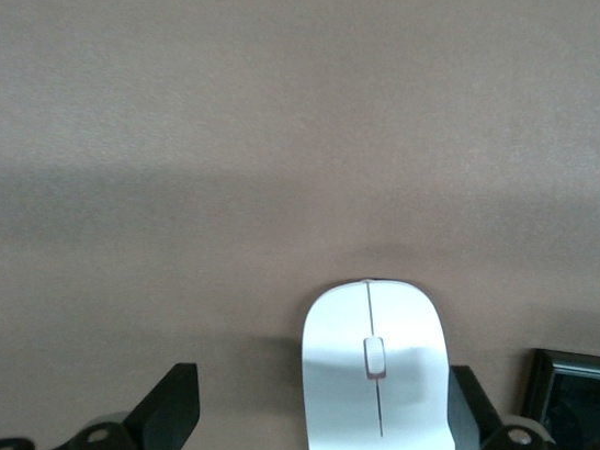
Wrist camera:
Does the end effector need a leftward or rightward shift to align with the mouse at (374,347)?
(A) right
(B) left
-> A
